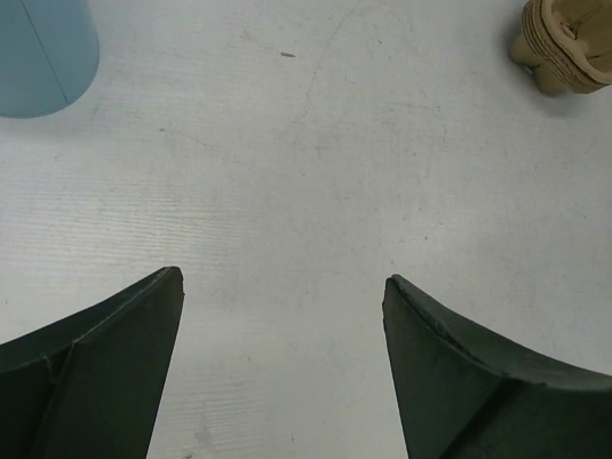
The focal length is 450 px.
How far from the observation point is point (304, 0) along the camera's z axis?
1.281 feet

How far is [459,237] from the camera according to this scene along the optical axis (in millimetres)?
400

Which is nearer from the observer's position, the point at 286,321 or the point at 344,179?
the point at 286,321

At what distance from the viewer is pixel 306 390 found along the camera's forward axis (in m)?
0.34

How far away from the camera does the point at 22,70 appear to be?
25.3cm

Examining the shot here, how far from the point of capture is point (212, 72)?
354 millimetres

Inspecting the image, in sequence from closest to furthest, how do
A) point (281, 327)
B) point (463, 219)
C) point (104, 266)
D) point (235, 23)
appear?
point (104, 266) < point (281, 327) < point (235, 23) < point (463, 219)

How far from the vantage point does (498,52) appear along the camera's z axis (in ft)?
1.47

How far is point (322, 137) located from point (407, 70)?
112mm

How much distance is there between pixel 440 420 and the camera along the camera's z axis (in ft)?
0.29

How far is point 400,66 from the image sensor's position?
0.41 meters

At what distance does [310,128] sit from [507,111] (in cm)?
20.6

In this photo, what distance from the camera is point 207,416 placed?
31.3 centimetres

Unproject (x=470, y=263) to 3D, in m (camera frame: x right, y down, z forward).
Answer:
(0.145, 0.030, 0.400)

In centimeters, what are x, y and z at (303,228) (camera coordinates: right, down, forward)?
(-0.2, -0.1, 35.7)

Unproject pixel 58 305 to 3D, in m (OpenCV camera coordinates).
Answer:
(-0.165, 0.050, 0.296)

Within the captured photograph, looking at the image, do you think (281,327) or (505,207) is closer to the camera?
(281,327)

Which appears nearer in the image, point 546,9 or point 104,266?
point 104,266

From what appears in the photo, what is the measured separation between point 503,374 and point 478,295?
35.2cm

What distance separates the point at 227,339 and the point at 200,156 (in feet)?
0.45

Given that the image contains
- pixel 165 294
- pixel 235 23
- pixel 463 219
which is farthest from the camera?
pixel 463 219

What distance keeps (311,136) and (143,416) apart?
0.951 ft

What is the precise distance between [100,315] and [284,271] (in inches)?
9.83
